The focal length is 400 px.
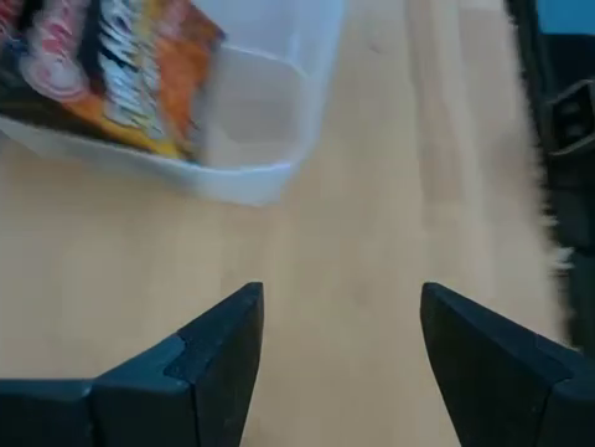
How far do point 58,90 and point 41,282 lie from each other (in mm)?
119

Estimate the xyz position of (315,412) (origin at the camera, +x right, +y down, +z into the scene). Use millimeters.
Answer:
(11, 113, 237)

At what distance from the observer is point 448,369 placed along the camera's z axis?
8.8 cm

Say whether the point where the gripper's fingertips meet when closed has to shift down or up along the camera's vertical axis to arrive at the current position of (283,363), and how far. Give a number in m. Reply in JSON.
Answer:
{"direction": "down", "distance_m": 0.065}

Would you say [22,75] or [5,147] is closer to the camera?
[22,75]

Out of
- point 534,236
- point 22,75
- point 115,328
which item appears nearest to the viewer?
point 22,75

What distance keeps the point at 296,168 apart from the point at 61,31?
154 mm

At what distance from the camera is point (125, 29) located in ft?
0.697

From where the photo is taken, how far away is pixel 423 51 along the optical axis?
32.7 centimetres

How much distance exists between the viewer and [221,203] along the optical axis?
0.881 ft

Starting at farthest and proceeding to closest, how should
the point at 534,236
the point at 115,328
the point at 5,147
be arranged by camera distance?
the point at 534,236
the point at 5,147
the point at 115,328

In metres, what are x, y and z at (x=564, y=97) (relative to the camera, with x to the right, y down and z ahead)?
(0.197, -0.093, 0.291)

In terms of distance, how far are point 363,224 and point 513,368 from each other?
21.4cm

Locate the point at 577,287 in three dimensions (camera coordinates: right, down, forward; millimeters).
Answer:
(201, 46, 282)

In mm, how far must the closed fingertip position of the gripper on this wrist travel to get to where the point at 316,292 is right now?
151

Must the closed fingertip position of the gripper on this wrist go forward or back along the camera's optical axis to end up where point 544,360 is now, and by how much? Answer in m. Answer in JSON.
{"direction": "back", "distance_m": 0.046}

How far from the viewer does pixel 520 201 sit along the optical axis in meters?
0.299

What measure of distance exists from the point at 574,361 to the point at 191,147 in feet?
0.735

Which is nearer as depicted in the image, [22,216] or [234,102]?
[22,216]

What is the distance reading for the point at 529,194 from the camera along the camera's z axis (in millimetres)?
303

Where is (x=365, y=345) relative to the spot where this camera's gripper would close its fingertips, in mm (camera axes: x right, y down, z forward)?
(31, 57, 143)

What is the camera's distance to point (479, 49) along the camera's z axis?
0.337 metres

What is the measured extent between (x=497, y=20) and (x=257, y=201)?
0.893 feet

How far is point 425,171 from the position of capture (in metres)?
0.295

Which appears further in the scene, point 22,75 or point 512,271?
point 512,271

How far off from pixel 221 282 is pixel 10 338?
0.400 feet

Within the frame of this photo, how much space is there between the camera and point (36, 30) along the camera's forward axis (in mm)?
180
